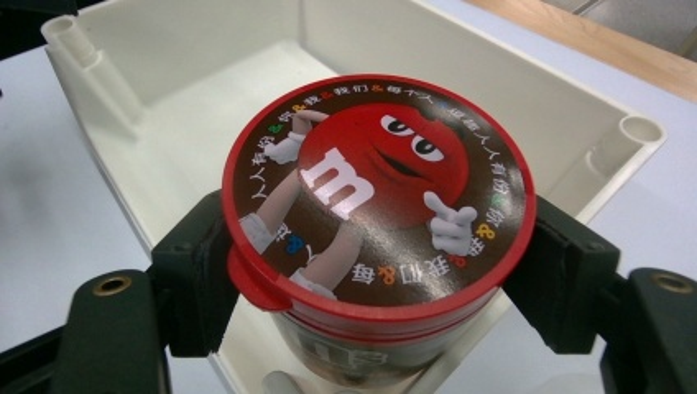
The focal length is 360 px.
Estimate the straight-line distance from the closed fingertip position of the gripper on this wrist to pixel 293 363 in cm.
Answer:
10.7

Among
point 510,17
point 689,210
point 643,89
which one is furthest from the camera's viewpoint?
point 510,17

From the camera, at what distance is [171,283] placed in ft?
0.221

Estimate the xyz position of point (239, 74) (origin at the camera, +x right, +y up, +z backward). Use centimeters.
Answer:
(-9.4, 10.5, -30.8)

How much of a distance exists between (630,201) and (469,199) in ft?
0.726

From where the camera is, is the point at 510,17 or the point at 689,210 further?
the point at 510,17

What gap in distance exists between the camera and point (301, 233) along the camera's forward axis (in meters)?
0.070

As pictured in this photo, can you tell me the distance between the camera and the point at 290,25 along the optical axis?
323 mm

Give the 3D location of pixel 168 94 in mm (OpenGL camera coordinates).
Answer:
(-145, 82, -287)

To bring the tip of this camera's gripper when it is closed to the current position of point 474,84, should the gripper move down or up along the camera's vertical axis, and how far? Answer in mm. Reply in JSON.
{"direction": "up", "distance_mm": 75}

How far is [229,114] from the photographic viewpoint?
0.284m

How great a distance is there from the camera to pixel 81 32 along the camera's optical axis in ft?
0.732

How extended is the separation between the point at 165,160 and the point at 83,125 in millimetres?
54

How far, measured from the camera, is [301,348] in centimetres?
8.6

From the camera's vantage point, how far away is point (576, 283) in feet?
0.228

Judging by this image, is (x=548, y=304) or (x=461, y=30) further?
(x=461, y=30)

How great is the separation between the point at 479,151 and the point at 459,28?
15.6 cm

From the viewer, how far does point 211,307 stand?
0.241 feet

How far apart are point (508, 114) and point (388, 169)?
0.528ft

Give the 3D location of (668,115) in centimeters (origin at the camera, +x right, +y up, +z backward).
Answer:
(24.7, 6.2, -27.3)

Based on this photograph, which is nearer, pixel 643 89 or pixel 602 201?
pixel 602 201

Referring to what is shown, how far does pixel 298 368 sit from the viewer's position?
0.176 meters

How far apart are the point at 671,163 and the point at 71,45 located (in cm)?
40.3

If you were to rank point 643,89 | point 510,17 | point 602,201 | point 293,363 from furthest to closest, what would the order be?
1. point 510,17
2. point 643,89
3. point 293,363
4. point 602,201

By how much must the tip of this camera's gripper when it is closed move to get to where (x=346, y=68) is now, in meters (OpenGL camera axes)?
(-0.010, 0.116, -0.191)

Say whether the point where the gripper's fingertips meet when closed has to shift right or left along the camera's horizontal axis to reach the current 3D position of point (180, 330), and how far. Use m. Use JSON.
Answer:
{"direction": "left", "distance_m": 0.042}

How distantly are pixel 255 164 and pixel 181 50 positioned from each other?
0.248m
